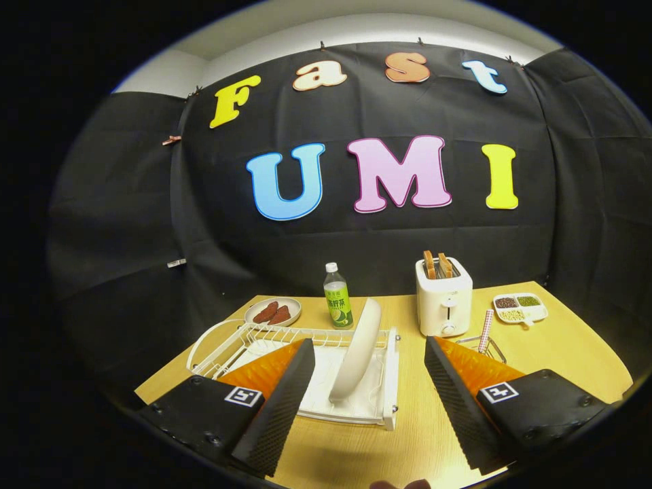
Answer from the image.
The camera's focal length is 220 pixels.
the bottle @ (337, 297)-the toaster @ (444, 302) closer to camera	the toaster
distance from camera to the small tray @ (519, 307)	410 mm
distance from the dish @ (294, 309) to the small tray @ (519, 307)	690 mm
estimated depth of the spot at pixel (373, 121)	662 mm
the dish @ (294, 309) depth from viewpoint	695 mm
